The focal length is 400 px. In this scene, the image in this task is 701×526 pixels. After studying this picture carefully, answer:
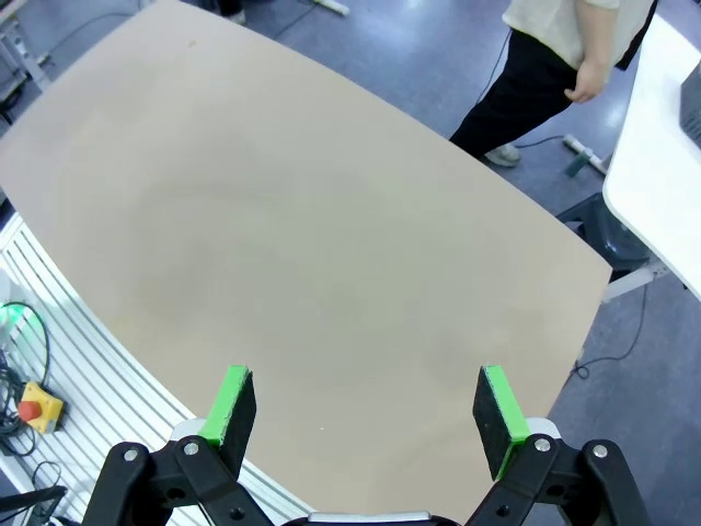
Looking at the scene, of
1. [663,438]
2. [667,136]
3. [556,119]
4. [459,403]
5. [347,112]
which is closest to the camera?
[459,403]

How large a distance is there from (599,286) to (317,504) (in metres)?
0.575

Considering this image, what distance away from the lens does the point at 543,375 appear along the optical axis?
547mm

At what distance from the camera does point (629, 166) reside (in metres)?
0.699

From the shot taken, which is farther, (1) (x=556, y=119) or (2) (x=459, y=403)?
(1) (x=556, y=119)

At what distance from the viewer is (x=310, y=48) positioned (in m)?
1.880

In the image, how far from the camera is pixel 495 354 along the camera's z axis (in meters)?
0.553

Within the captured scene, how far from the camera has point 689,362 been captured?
4.850 feet

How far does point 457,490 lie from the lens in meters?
0.489

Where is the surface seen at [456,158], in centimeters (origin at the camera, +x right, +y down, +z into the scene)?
(17.9, -19.3, 65.1)

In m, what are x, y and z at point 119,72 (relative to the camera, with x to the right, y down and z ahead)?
(-0.497, -0.421, 0.671)

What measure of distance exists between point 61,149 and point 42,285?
29.2 cm

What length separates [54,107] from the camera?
639 millimetres

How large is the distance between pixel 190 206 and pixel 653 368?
197.9 centimetres

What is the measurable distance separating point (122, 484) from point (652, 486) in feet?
7.051

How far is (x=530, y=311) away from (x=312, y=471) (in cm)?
40.1

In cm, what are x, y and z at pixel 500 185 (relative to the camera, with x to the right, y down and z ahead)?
(25.4, -14.5, 64.2)

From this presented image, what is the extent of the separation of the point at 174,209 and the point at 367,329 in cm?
35.4

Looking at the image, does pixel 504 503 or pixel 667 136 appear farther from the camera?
pixel 667 136

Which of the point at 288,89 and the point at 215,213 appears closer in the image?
the point at 215,213

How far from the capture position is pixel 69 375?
61.9cm

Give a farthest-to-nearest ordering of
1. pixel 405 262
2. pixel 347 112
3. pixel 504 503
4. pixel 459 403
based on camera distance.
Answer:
1. pixel 347 112
2. pixel 405 262
3. pixel 459 403
4. pixel 504 503

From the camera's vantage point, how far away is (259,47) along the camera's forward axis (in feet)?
2.309
